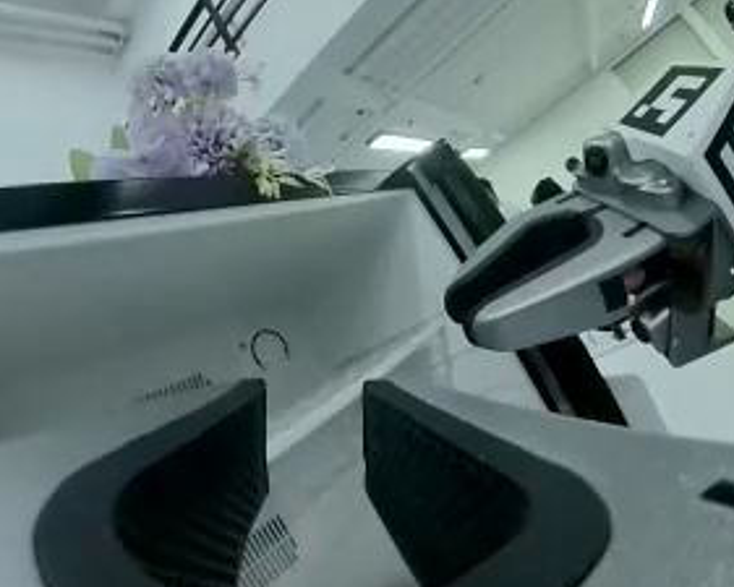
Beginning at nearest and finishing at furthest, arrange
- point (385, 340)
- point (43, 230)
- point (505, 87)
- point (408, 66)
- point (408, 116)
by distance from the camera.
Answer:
point (43, 230) < point (385, 340) < point (408, 66) < point (408, 116) < point (505, 87)

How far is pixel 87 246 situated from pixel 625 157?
0.914ft

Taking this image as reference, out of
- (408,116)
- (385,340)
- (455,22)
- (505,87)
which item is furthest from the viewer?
(505,87)

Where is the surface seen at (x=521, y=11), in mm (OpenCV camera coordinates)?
(1372, -2288, 2679)

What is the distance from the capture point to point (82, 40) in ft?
9.532

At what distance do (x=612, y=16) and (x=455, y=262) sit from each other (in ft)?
16.683

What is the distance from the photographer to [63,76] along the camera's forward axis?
9.116 feet

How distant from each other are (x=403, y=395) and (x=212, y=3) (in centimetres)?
325.7

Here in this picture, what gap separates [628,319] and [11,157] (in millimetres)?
3770

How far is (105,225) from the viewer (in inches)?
5.74

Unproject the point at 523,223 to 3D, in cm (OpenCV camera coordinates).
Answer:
(9.9, -4.1, 24.1)

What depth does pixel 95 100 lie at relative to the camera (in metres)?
2.966

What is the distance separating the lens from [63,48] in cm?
283.3

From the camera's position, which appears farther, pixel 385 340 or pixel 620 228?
pixel 385 340

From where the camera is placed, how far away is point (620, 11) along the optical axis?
3.332 m

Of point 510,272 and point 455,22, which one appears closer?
point 510,272

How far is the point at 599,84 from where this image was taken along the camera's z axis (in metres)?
5.032

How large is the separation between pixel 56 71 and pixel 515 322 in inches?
176.27

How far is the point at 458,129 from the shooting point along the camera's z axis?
4.512 metres

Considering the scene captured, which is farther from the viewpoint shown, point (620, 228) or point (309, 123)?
point (309, 123)

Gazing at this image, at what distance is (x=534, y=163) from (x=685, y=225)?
645.2 centimetres

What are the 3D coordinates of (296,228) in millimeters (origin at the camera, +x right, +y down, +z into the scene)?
(-47, -43, 257)

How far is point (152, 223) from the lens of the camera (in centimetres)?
16.3
